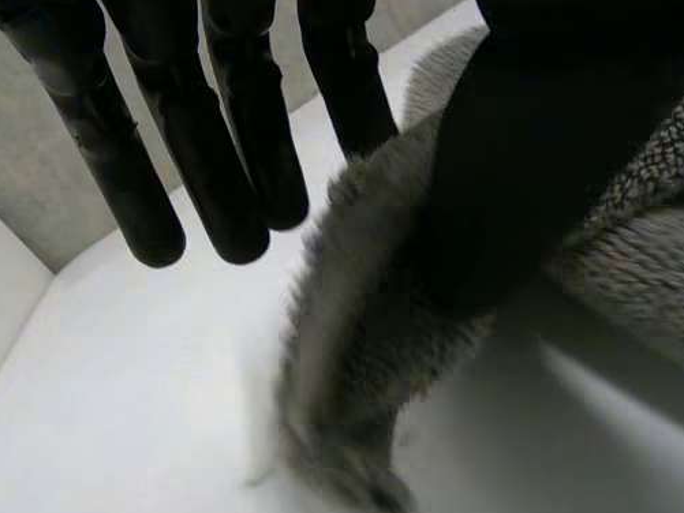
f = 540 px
<question>So how far away from us is the point at (118, 505) in this picture in metres?</question>
<answer>~0.211 m.</answer>
<question>Measure the straight-line distance from the point at (118, 505) to the point at (433, 441). Measure in metres.</question>
<answer>~0.138 m.</answer>
<question>What is the depth value of the point at (135, 375) in metres?</question>
<answer>~0.297 m.</answer>
<question>Do you think the point at (205, 438) or the point at (34, 97) is closer to the camera?</question>
<answer>The point at (205, 438).</answer>
